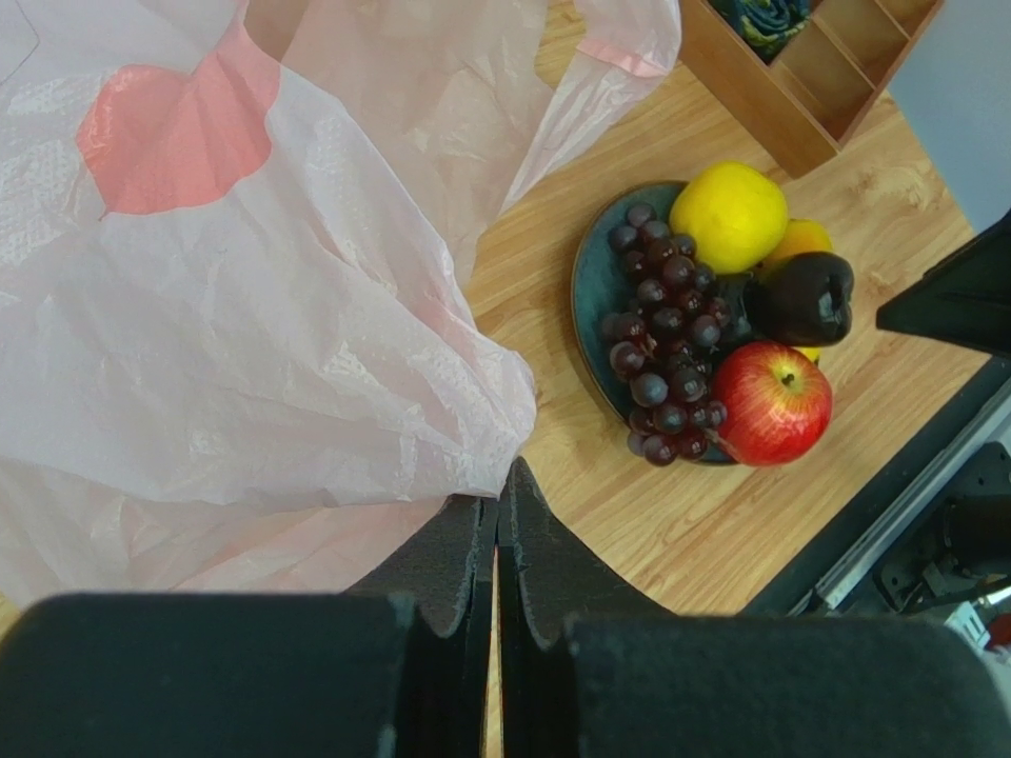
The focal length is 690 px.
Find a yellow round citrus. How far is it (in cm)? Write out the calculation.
Position in the image: (728, 212)
Edges: (698, 175), (765, 256)
Size in pixels = sqrt((765 - 698)^2 + (256 - 175)^2) = 105 px
True size: about 7.1 cm
Distance from the camera = focal length * true size / size in pixels = 690 * 7.1 / 105 = 46.7 cm
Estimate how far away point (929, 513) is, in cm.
55.7
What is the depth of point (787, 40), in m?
0.55
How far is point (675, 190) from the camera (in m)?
0.51
